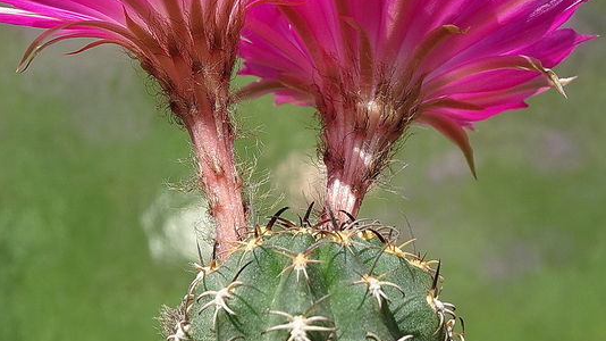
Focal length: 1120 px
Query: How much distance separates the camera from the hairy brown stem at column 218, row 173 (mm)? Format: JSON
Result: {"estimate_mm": 176}
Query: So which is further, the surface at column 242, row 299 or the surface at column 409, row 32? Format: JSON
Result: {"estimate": "surface at column 409, row 32"}
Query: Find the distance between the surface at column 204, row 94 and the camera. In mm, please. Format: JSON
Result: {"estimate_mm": 177}
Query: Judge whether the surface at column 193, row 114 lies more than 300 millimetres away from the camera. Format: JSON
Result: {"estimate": false}
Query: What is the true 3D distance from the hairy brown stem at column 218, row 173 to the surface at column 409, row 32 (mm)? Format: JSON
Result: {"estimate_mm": 38}
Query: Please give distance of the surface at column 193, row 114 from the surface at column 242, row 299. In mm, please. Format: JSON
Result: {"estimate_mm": 35}
